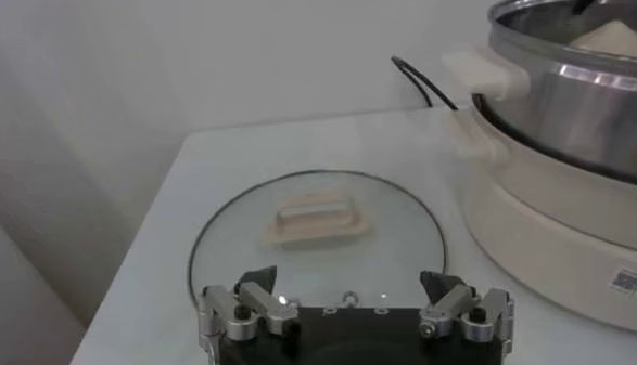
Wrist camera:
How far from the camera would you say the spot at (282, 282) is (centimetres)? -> 35.5 cm.
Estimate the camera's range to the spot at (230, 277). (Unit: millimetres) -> 363 mm.
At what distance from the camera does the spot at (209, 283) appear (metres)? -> 0.362 m.
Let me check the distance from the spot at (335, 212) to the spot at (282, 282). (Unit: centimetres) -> 8.7 cm.
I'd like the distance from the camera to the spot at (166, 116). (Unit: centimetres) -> 62.1 cm.
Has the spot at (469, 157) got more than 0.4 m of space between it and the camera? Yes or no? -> No.
